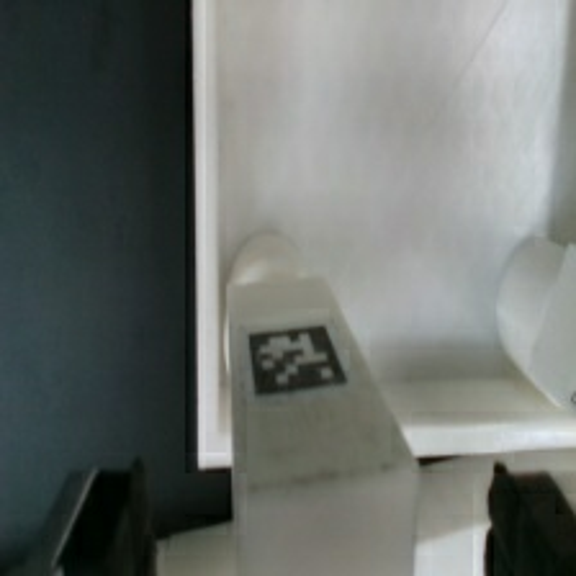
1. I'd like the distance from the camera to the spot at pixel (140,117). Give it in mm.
approximately 147 millimetres
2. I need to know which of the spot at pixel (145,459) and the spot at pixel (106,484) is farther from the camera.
the spot at pixel (145,459)
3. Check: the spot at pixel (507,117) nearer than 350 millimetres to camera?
yes
